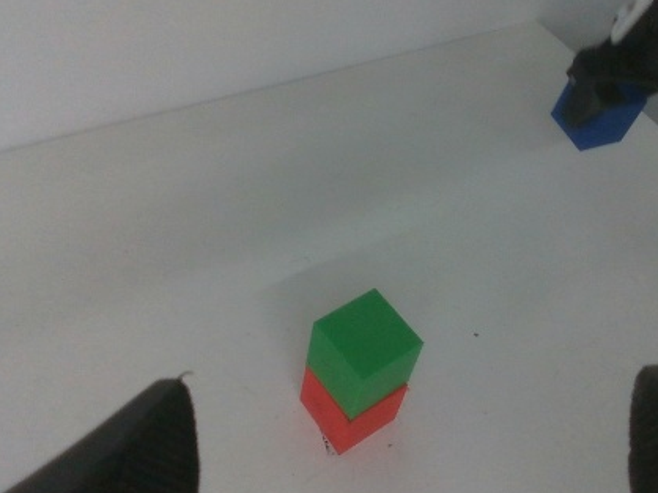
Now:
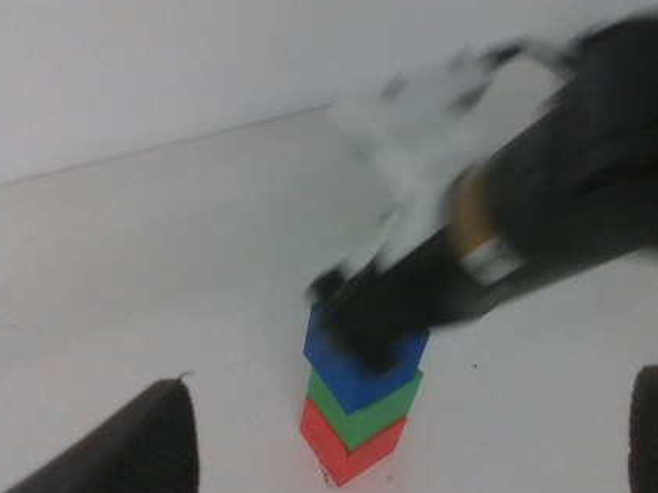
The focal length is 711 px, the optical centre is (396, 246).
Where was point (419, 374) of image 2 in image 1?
[419, 343]
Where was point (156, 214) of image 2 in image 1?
[155, 184]
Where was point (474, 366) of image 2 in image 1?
[475, 335]
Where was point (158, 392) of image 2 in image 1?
on the gripper
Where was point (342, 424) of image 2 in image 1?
[342, 393]
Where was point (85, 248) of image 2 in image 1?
[84, 218]
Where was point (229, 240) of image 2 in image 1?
[228, 210]
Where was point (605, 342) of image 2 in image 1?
[606, 311]
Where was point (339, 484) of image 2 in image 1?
[340, 451]
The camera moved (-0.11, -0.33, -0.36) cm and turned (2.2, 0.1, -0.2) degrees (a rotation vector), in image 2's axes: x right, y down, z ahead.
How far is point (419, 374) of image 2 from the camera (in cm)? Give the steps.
In image 1: (419, 343)
Lens distortion: small
Corrected for the turn = (419, 343) rotated by (-2.2, -0.1, 0.2) degrees = (418, 371)
Shift in y = 371 − 374 = -3 px, too small to triangulate
Estimated depth ≈ 43.9 cm
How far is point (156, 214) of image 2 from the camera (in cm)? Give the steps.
In image 1: (155, 184)
Lens distortion: small
Corrected for the turn = (155, 184) rotated by (-2.2, -0.1, 0.2) degrees = (154, 211)
Shift in y = 211 − 214 = -3 px, too small to triangulate
Estimated depth ≈ 63.2 cm
